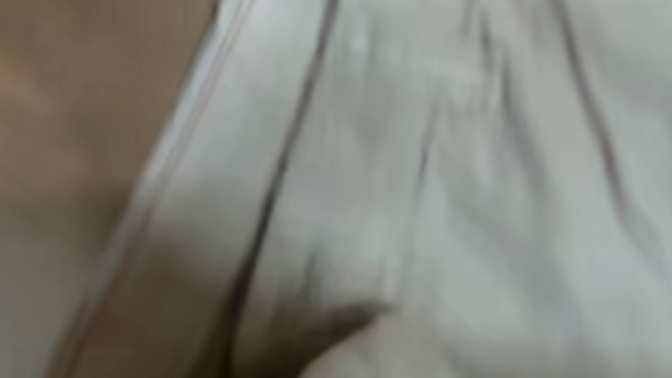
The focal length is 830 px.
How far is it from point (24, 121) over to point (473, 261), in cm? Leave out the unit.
15.2

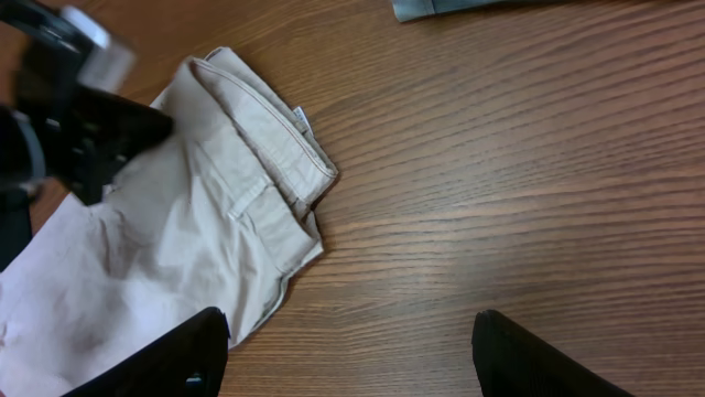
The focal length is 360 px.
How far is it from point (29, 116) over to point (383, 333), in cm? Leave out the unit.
31.9

